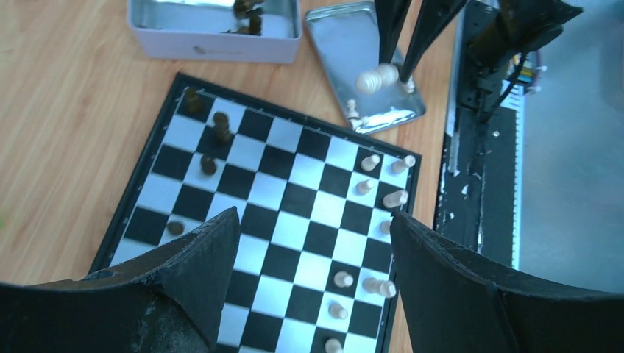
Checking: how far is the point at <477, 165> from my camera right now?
456mm
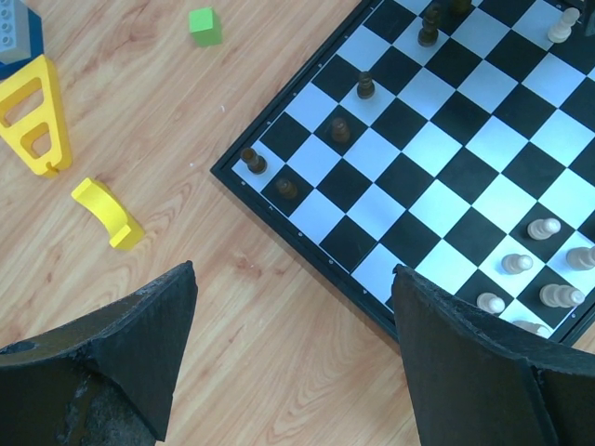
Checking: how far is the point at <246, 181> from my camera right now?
364mm
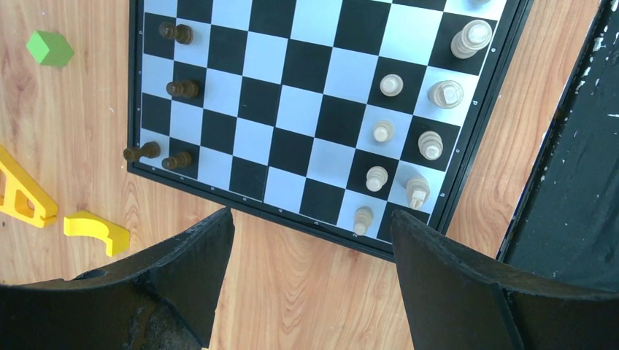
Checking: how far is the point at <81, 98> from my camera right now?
354mm
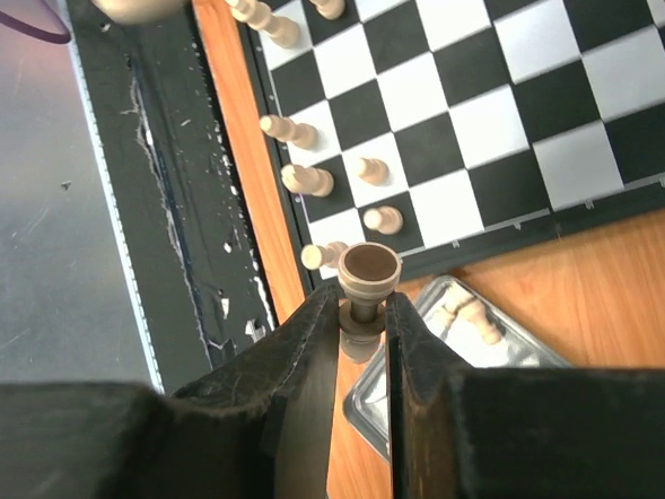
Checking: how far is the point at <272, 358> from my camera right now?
90mm
